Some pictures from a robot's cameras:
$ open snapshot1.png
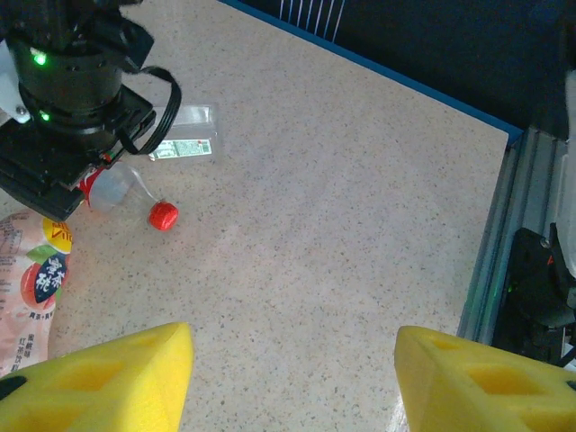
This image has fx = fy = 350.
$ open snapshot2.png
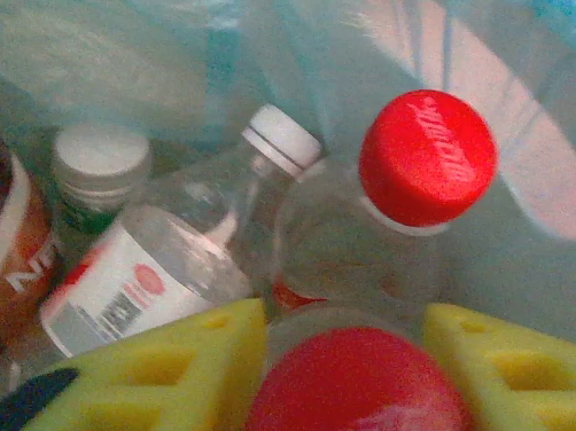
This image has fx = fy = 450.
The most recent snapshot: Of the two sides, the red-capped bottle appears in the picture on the right.
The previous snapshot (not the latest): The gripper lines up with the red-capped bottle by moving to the left.
